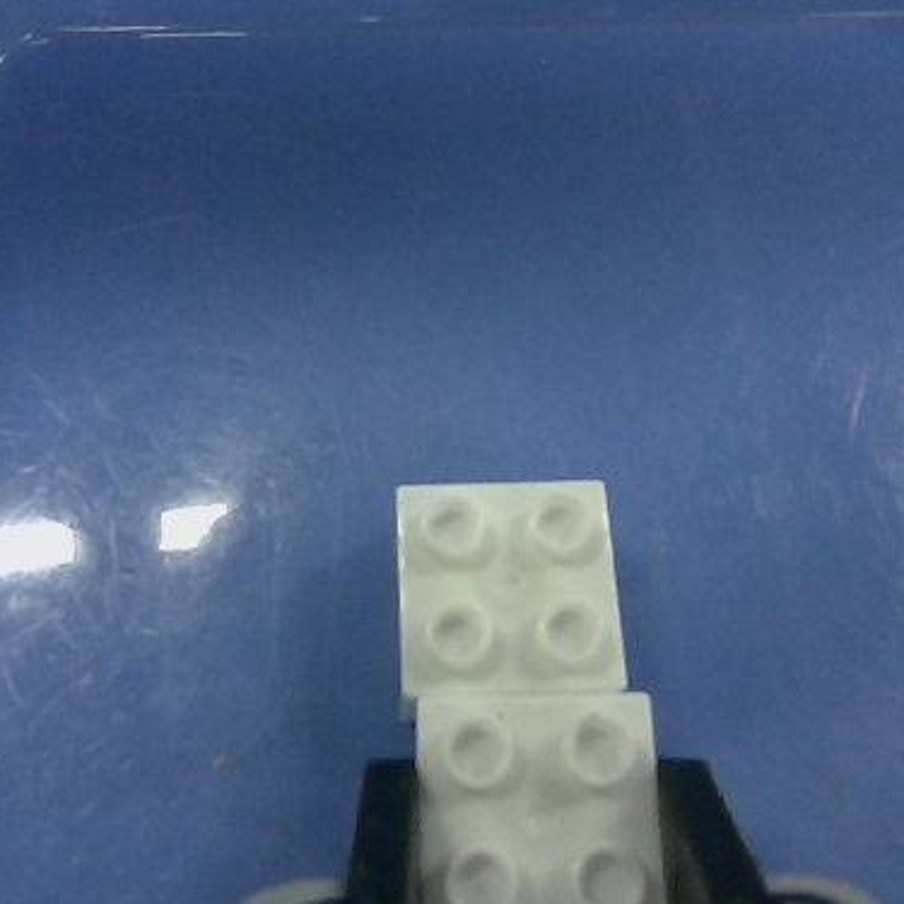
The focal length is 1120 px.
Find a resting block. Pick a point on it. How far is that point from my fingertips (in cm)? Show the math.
Where the fingertips would meet: pixel (535, 830), depth ~ 16.0 cm
Resting block: pixel (509, 589), depth ~ 16.3 cm
Forward = object depth - fingertip depth = 16.3 - 16.0 = 0.3 cm
Right of the fingertips ~ -0.4 cm
Down from the fingertips ~ -3.4 cm
Straight-line distance = sqrt(forward**2 + right**2 + down**2) = sqrt(0.3**2 + (-0.4)**2 + (-3.4)**2) = 3.4 cm
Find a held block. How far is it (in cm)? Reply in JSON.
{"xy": [541, 823], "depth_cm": 14.7}
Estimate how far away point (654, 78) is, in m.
0.233
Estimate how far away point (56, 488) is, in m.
0.186
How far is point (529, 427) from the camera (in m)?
0.197
